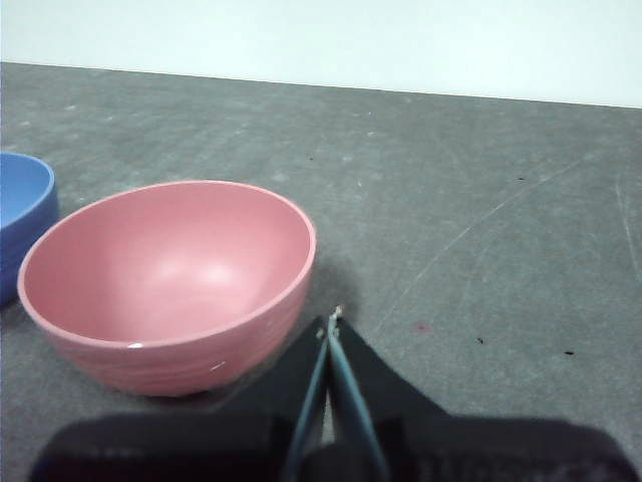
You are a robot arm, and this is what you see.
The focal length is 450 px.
red bowl position in the image: (170, 279)
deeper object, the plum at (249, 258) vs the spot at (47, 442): not found
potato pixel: no potato visible
deeper object, the spot at (367, 69) vs the spot at (155, 268): the spot at (367, 69)
